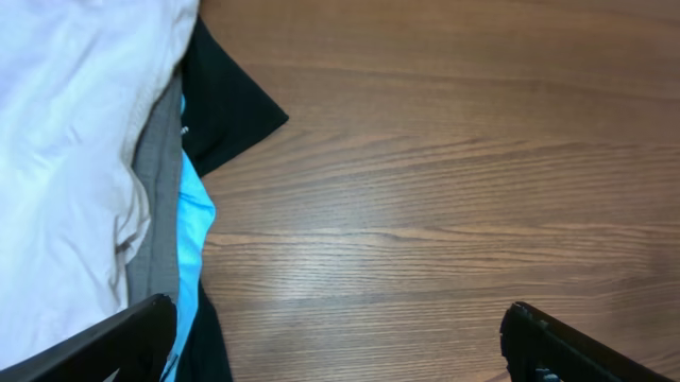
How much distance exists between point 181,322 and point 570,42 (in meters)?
0.671

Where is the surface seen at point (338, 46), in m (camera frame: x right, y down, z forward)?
(-0.005, -0.194, 0.458)

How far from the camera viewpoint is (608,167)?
0.494m

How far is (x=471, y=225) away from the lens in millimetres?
423

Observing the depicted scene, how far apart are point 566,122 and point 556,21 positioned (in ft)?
0.611

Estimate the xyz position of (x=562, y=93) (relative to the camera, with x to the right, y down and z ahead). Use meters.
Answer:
(0.333, -0.148, 0.516)

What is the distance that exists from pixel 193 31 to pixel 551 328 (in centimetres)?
45.3

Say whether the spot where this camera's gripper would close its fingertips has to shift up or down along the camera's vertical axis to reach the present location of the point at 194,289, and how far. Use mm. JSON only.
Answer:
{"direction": "down", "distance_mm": 58}

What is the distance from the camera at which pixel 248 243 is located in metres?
0.363

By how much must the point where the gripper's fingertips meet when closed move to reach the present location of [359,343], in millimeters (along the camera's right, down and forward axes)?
(19, 124, 263)

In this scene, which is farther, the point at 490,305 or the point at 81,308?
the point at 490,305

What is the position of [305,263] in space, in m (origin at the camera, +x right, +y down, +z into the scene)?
(-0.039, 0.076, 0.369)

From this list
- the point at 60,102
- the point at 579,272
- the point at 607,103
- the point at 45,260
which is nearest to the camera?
the point at 45,260

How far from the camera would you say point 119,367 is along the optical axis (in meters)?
0.074

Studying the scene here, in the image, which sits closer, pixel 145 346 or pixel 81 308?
pixel 145 346

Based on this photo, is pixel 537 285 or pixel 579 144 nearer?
pixel 537 285

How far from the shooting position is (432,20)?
0.505 metres

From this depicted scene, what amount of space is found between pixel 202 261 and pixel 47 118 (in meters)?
0.184

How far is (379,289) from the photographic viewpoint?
14.89 inches

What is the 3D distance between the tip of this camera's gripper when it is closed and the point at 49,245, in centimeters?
27.2

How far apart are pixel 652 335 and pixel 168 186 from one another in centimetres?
59.5

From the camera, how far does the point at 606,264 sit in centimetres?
44.7

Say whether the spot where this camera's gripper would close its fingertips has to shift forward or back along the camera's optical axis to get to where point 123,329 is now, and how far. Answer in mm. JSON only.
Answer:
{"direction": "back", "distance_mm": 22}

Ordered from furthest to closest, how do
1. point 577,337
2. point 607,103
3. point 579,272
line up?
point 607,103 > point 579,272 > point 577,337

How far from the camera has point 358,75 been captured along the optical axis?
0.451m

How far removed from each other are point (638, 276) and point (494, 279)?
214 mm

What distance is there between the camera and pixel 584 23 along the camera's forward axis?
57.1 cm
